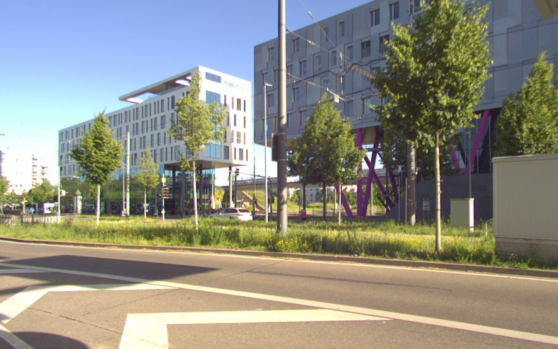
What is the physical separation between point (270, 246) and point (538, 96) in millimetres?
14812

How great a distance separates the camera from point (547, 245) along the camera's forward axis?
305 inches

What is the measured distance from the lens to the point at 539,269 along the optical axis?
23.0 ft

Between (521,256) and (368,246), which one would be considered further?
(368,246)

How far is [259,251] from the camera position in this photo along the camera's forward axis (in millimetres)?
10732

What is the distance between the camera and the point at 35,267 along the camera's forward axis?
9.80 meters

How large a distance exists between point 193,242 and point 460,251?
847 cm

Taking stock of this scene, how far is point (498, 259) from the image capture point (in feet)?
25.6

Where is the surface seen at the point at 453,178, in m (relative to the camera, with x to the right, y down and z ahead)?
(19.84, 0.47, 44.61)

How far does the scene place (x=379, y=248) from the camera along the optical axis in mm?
9670

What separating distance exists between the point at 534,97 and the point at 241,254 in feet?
50.4

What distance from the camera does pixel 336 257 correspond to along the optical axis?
9.34 meters

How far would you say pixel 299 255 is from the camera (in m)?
9.83

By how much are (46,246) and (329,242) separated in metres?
11.3

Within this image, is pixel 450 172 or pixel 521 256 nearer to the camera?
pixel 521 256

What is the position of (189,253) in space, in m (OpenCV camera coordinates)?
(-2.62, 2.26, 11.64)

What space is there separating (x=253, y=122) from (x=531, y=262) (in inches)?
2420

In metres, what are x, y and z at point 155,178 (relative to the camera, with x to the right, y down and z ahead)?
(-12.10, 0.40, 39.53)

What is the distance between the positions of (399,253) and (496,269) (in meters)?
2.03

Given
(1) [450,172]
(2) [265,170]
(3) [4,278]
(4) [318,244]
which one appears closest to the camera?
(3) [4,278]

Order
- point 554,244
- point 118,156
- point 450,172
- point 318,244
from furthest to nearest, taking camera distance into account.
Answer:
point 450,172 → point 118,156 → point 318,244 → point 554,244

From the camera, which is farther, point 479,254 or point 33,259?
point 33,259

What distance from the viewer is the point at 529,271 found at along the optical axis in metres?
7.13
